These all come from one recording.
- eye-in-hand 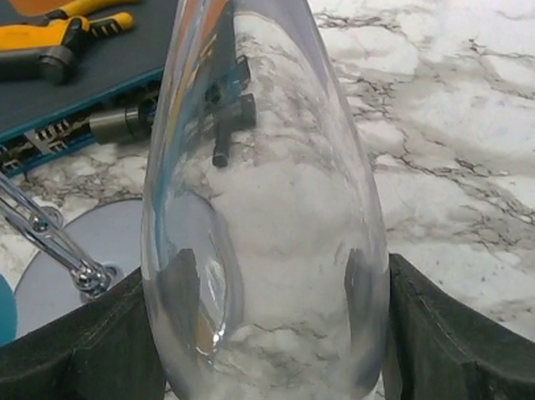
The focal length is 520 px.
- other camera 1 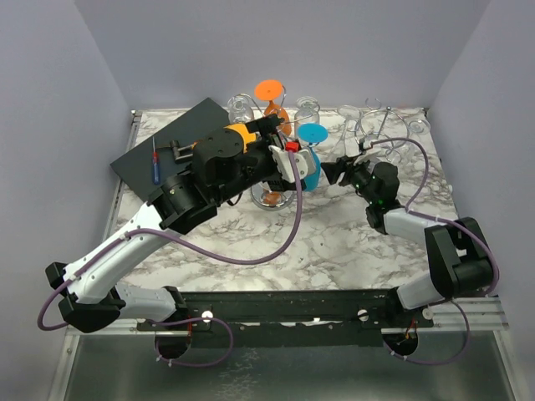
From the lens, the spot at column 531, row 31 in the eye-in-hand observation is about 38 centimeters away.
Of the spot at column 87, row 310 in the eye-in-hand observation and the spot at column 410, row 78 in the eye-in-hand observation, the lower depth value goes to the spot at column 87, row 310 in the eye-in-hand observation.
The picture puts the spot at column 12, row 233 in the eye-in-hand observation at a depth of 42 centimeters.
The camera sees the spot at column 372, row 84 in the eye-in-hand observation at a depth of 40 centimeters.
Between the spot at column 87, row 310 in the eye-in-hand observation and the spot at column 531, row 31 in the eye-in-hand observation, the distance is 40 centimeters.
